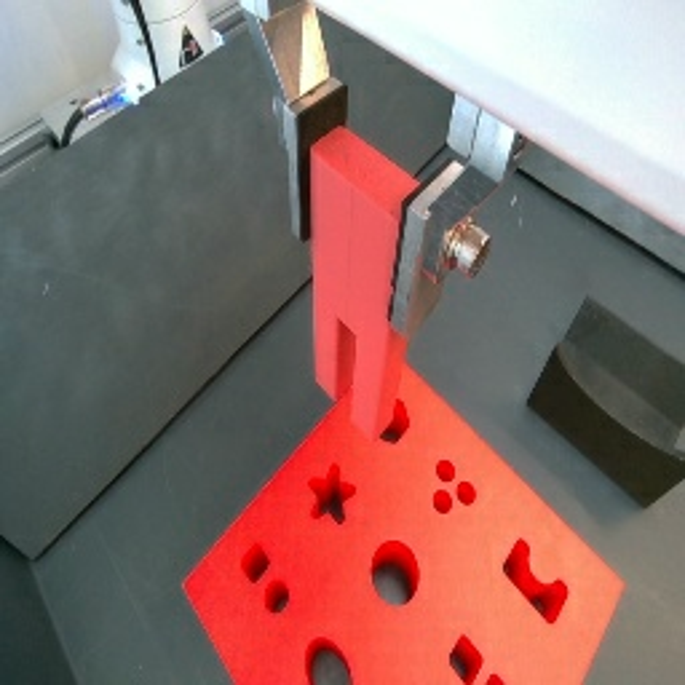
does the flat red block seen at (405, 549) exceed 40 centimetres in distance from the camera
Yes or no? no
Can you tell how far point (544, 606) is from the camera in cm? No need to be exact. Say it as you would aloud. thirty-two centimetres
distance from camera to point (121, 121) in cm? No need to be exact. Say it as you would aloud. thirty-eight centimetres
How far from the camera would you say point (242, 496) is in cm? No need to be exact. Say it as you would aloud. thirty-nine centimetres
